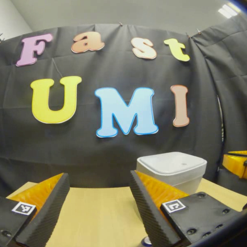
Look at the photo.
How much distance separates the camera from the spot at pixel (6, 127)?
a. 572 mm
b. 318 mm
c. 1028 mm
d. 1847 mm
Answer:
a
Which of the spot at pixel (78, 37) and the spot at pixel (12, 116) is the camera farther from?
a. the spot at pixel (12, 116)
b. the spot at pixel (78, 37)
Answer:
b
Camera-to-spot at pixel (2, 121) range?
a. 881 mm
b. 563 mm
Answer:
b
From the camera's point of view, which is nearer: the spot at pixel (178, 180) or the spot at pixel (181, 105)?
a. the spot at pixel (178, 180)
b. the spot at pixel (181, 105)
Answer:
a
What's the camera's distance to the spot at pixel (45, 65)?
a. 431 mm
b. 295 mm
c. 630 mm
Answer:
c
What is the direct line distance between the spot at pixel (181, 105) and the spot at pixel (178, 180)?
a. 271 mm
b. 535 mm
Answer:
b
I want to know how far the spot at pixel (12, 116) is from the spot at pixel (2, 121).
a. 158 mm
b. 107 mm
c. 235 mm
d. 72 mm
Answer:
b
